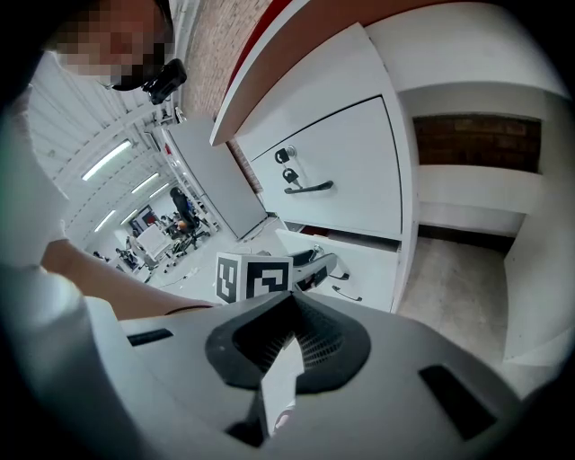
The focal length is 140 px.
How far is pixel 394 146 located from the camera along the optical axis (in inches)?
4.25

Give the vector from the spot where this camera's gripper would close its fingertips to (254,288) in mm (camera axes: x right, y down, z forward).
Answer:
(-31, 16, 27)

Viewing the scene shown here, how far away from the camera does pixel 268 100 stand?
16.7 centimetres

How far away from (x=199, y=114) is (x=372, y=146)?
7.798 feet

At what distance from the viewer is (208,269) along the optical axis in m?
1.365

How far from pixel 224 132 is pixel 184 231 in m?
2.660

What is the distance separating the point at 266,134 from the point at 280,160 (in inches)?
3.01

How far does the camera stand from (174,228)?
2.112m

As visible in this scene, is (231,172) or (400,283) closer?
(400,283)

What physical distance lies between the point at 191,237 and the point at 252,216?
70.65 inches

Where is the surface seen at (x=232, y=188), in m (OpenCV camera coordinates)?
(-0.669, -0.414, 1.448)

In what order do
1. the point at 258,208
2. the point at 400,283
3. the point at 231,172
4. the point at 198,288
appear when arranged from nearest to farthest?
the point at 400,283 → the point at 198,288 → the point at 231,172 → the point at 258,208

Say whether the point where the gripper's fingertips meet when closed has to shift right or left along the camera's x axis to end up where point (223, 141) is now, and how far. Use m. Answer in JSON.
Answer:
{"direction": "left", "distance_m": 0.162}

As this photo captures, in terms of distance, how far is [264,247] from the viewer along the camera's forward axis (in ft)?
4.084

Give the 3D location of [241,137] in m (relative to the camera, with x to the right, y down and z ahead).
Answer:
(-0.115, -0.204, 0.272)

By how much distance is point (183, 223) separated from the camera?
210.1 centimetres

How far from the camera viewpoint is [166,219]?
4179 millimetres

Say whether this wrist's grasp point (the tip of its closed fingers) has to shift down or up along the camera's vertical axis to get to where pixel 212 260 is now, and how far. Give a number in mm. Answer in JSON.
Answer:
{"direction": "down", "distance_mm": 395}

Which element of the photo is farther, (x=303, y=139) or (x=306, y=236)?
(x=306, y=236)

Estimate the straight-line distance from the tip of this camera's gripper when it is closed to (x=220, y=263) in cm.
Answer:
9.6

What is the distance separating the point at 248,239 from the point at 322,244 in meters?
1.376

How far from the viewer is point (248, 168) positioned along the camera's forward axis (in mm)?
1456

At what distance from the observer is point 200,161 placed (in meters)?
1.184

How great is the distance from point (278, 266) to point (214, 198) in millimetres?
1476

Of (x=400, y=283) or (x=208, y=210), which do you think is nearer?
(x=400, y=283)

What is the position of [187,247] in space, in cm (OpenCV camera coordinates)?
(-209.6, 47.3, 232.8)

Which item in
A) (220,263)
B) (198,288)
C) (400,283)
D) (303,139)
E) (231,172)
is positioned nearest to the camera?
(220,263)
